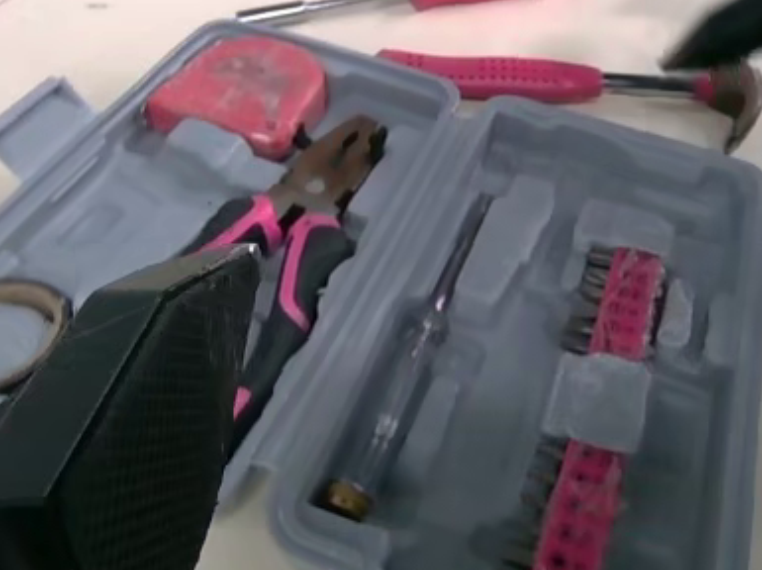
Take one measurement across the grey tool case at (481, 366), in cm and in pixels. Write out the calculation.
Real size ≈ 13.5 cm
Endpoints: (310, 342), (758, 406)
Size in the image = √((758 - 310)² + (406 - 342)²) = 453 px
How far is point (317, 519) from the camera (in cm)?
19.3
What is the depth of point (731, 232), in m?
0.28
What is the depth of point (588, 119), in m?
0.31
